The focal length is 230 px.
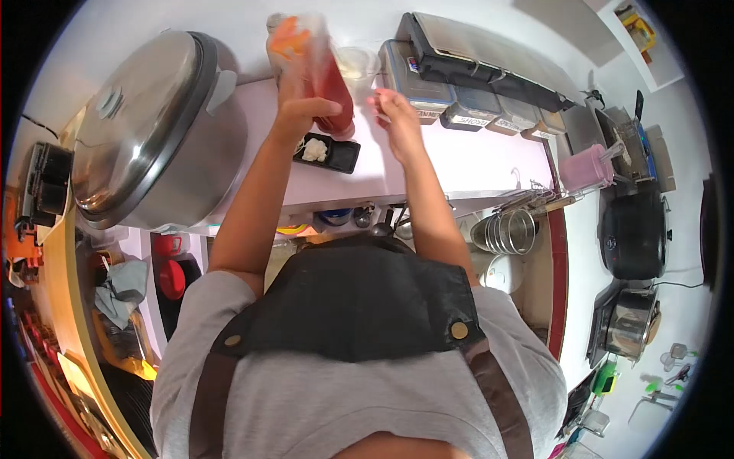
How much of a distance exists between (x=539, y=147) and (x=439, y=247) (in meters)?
0.555

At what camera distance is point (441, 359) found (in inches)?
6.34

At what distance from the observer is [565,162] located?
508 millimetres

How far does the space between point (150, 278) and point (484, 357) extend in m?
0.749

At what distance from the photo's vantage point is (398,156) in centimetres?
35.6

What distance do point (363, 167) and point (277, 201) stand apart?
0.781ft

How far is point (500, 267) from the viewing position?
94.8 centimetres

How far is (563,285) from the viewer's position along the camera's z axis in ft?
1.654

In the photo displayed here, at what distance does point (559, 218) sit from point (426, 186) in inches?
20.95

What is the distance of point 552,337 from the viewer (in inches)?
20.32

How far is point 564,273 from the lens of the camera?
0.503 metres

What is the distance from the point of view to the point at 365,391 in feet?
0.464

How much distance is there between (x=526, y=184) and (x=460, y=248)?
376 mm

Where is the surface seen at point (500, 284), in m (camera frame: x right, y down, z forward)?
(0.651, 0.244, 0.927)

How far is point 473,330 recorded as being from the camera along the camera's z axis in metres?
0.175

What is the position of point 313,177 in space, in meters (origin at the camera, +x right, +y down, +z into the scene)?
(-0.091, -0.106, 0.444)

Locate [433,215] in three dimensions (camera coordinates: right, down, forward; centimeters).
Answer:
(10.9, -2.4, 33.4)

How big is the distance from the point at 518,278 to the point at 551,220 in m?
0.501
